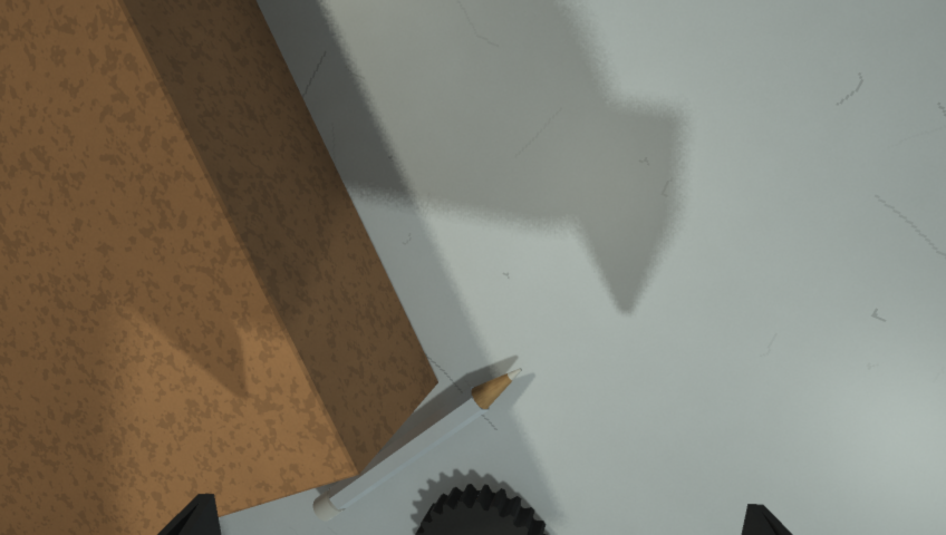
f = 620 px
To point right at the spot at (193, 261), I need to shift 74 millimetres left and 41 millimetres up.
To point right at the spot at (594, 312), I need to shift 35 millimetres right and 14 millimetres up.
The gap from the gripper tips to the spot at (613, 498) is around 95 millimetres.
